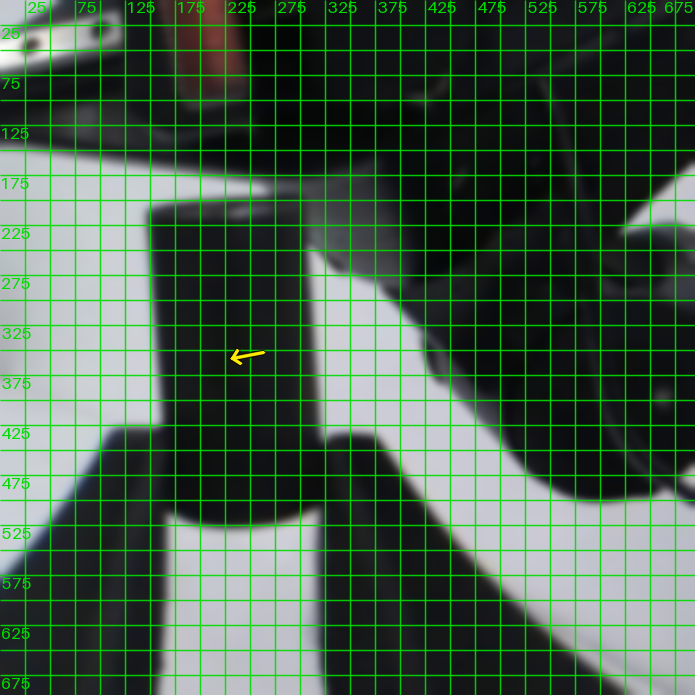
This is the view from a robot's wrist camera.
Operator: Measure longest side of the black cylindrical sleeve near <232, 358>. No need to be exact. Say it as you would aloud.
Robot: three centimetres
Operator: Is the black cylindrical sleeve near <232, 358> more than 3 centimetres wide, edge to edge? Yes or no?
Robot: no
